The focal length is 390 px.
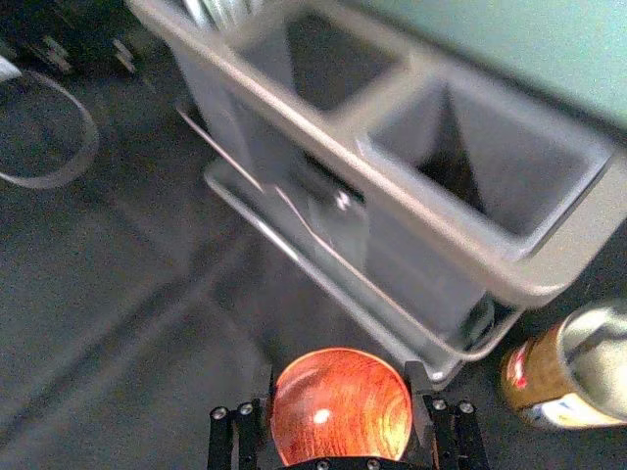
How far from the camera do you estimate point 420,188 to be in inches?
4.69

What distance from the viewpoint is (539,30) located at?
0.358 m

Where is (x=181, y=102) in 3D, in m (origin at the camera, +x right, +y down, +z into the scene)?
(-0.133, -0.136, 0.389)

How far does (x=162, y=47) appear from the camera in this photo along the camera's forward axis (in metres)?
0.436

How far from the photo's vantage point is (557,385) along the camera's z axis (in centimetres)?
16.8

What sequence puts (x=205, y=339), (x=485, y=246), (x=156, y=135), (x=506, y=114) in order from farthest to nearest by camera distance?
(x=156, y=135) → (x=205, y=339) → (x=506, y=114) → (x=485, y=246)

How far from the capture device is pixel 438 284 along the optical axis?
15.9 centimetres

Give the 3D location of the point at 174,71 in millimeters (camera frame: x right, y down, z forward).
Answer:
(-148, -177, 412)

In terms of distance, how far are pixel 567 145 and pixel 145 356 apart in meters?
0.268

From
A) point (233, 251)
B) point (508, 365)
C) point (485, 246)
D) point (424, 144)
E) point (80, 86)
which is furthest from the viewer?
point (80, 86)

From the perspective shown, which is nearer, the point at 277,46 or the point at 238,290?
the point at 277,46

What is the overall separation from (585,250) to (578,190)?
0.020 meters

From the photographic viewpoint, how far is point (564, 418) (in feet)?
0.590

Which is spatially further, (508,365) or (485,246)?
(508,365)

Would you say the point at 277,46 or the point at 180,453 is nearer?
the point at 277,46

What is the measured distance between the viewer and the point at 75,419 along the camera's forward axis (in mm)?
249

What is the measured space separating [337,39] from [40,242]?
0.972 feet

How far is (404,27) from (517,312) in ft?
1.167

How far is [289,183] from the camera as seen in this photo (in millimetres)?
318

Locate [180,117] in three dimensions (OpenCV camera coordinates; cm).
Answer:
(-13.0, -11.6, 37.8)

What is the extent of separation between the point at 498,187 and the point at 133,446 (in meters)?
0.254

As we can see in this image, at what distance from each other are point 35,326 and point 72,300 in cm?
3.0

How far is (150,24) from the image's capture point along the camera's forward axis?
7.79 inches
